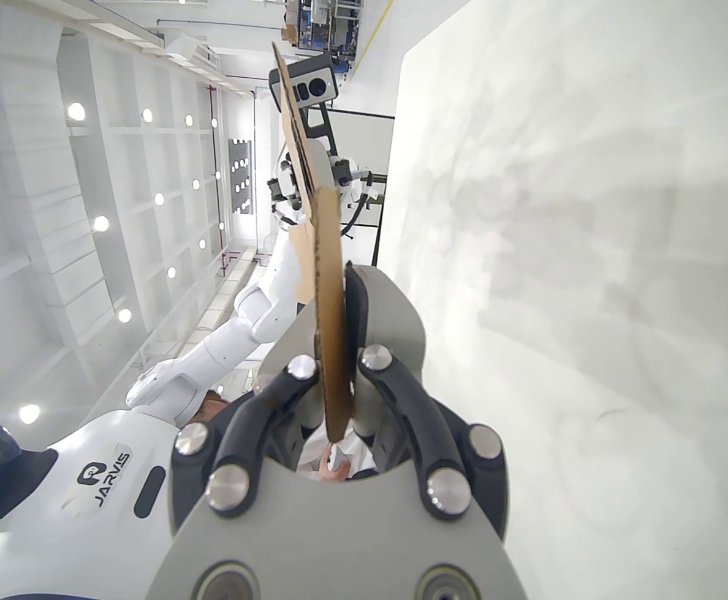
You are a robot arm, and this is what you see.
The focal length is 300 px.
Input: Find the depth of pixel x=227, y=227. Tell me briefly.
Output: Roughly 653 centimeters from the viewpoint.
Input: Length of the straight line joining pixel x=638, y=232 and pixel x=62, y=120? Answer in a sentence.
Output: It comes to 502 centimeters.
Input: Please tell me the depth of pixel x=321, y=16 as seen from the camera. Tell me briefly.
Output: Maybe 332 centimeters.
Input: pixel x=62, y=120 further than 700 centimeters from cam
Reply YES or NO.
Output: NO
